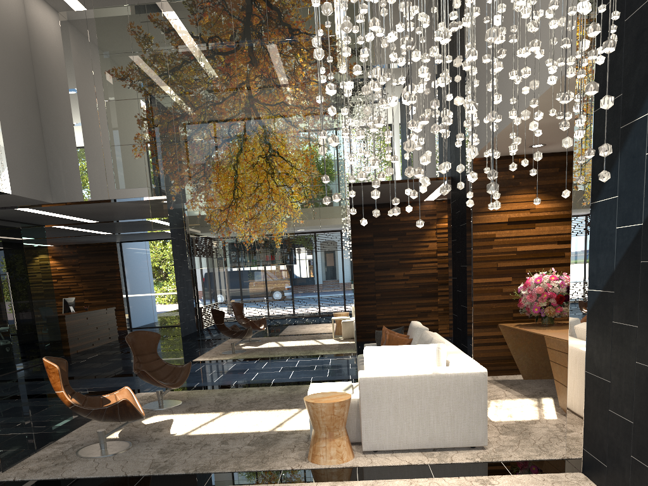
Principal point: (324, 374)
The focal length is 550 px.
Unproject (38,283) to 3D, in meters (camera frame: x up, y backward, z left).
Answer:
(1.85, -11.16, 5.83)

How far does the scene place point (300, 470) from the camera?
4.29m

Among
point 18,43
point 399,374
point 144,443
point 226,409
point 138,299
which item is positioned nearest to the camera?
point 399,374

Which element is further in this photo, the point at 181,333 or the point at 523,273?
the point at 181,333

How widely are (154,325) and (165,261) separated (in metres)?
2.14

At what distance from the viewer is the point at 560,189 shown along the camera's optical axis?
6.83 meters

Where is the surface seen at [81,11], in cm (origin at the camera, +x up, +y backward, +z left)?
(528, -795, 353)

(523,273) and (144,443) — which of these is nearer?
(144,443)

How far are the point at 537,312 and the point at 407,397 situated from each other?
8.70 ft

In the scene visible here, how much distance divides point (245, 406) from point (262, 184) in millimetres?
3119

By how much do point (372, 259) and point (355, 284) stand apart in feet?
2.01

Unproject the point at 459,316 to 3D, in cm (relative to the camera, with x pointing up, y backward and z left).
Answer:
(85, -806, -200)

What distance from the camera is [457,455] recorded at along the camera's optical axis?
4.40 metres

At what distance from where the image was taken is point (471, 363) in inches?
182

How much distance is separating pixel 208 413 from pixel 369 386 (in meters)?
2.49

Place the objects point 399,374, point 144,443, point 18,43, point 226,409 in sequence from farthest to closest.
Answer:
1. point 18,43
2. point 226,409
3. point 144,443
4. point 399,374

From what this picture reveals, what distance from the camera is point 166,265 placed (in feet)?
57.9

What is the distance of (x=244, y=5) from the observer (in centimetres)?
701

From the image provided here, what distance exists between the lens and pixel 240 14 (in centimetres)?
704

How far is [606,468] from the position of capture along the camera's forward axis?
3521mm

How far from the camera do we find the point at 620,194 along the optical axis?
3.17 meters

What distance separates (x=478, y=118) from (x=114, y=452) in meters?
5.41

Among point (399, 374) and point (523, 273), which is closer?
point (399, 374)
